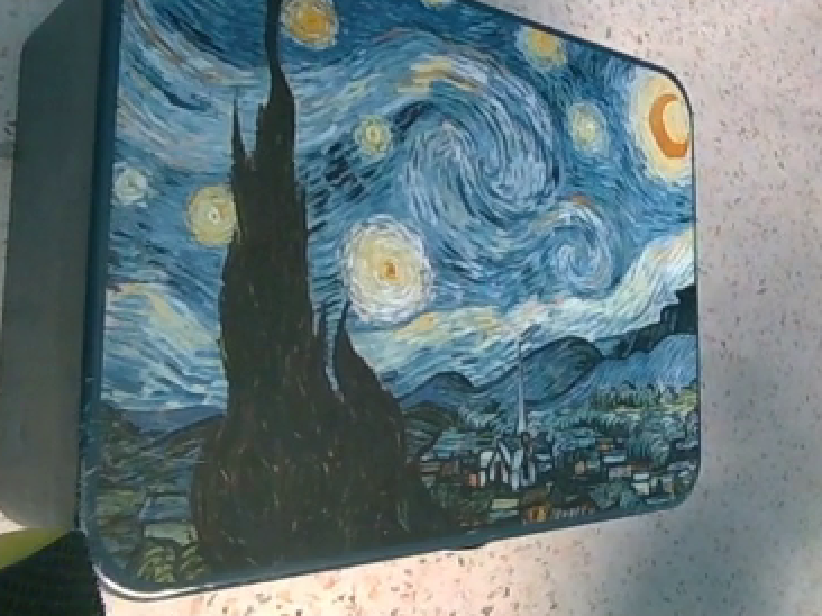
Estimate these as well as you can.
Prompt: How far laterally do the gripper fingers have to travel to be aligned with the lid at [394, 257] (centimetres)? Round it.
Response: left 3

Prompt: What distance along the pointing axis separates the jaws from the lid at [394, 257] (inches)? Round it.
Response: 4

